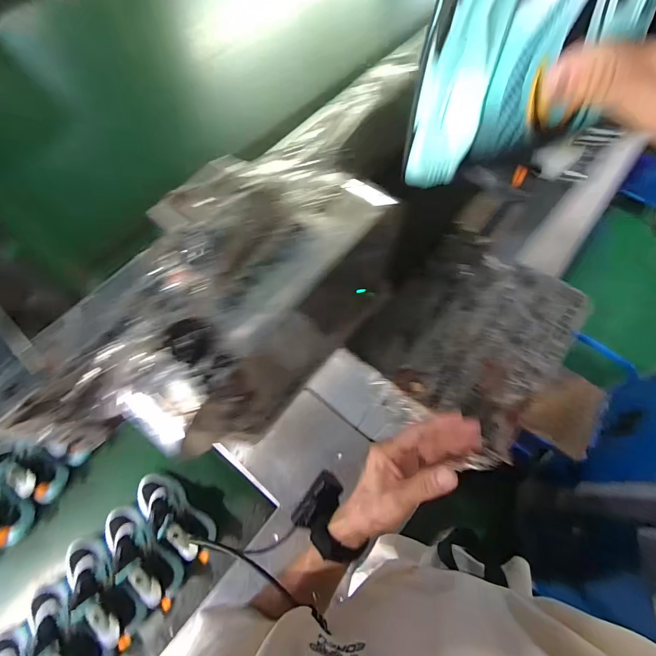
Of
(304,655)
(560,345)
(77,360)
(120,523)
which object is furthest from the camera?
(120,523)

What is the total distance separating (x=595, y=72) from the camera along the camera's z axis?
0.131 meters

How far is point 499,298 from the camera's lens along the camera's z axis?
49.9cm

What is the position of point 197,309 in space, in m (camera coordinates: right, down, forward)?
(-0.090, -0.013, 0.232)

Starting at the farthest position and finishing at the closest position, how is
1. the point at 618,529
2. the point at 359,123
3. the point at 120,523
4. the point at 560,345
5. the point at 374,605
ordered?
1. the point at 618,529
2. the point at 120,523
3. the point at 560,345
4. the point at 374,605
5. the point at 359,123

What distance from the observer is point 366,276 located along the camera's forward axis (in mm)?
419

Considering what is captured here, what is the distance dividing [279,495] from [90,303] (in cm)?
67.1

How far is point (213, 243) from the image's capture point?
0.732ft

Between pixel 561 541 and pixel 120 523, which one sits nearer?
pixel 120 523

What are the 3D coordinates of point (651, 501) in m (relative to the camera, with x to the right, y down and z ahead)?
(0.741, 0.396, 0.767)

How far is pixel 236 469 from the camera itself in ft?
2.537

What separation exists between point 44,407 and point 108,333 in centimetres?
5.9

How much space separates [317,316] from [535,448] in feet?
4.377

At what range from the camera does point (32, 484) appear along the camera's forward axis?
0.711 m

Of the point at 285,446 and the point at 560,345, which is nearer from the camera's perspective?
the point at 560,345

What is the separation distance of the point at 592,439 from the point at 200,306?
4.109ft

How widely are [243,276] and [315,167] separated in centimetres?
12.3

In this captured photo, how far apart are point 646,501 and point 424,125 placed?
104.0 centimetres

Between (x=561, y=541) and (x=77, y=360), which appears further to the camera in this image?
(x=561, y=541)

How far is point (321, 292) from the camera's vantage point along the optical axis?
39.1cm

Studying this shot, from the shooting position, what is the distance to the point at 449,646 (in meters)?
0.253

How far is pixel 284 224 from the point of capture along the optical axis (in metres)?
0.259

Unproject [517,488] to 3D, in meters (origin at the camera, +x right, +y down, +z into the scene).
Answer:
(0.762, 0.645, 1.345)
